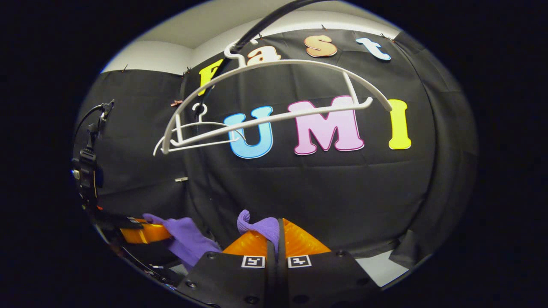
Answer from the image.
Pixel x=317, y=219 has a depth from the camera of 69.3cm.
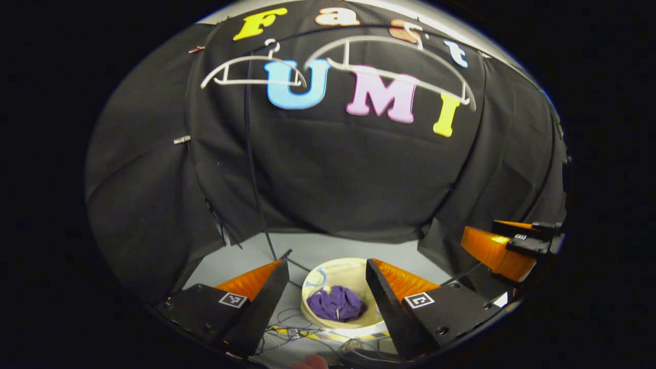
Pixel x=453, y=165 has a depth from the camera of 71.6cm.
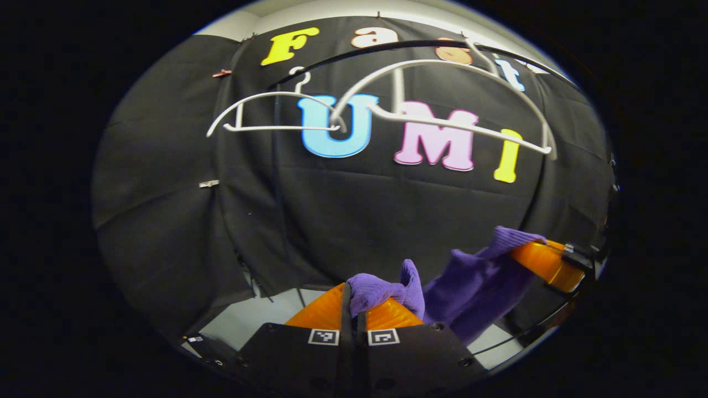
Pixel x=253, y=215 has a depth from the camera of 83.1cm.
